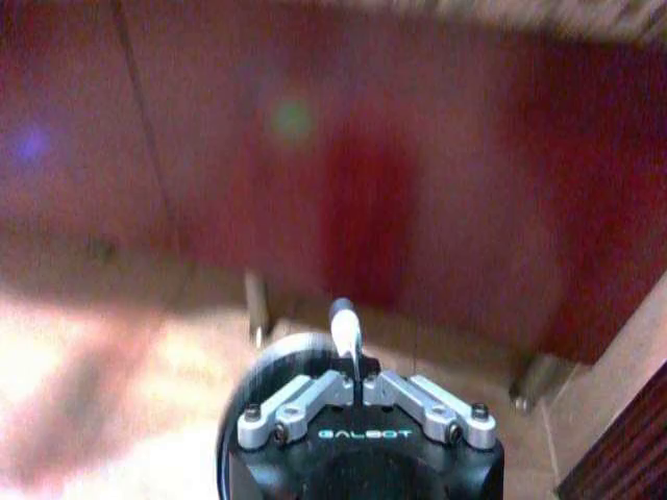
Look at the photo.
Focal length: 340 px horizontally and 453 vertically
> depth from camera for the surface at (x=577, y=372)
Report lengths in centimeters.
60.4 cm
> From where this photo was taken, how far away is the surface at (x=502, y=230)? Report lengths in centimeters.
45.5 cm
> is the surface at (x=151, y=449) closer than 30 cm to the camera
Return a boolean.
false
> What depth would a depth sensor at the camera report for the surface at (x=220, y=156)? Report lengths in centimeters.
46.4 cm
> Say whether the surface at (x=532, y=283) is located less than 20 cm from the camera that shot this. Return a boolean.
false
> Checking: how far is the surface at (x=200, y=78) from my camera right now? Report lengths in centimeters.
41.3 cm
